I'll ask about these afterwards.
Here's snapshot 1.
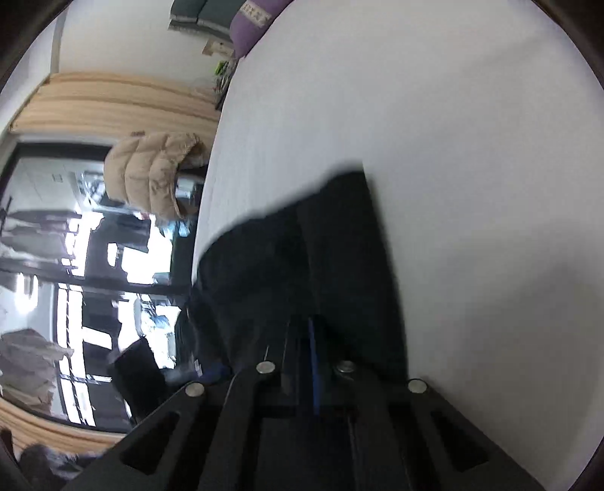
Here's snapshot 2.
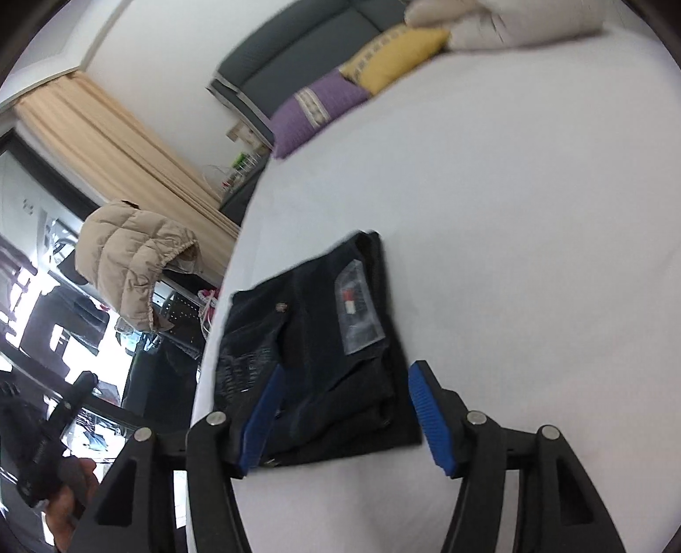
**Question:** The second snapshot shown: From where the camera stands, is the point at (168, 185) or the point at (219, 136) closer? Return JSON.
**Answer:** {"answer": "point at (168, 185)"}

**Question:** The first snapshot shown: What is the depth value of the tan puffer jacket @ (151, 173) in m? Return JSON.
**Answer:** {"answer_m": 1.00}

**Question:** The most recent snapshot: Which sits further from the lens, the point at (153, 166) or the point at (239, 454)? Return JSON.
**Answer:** {"answer": "point at (153, 166)"}

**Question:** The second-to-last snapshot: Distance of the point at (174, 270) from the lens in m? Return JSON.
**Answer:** {"answer_m": 1.30}

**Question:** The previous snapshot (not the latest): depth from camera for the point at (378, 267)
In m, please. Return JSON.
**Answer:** {"answer_m": 0.13}

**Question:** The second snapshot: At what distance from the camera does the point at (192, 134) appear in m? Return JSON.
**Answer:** {"answer_m": 1.57}

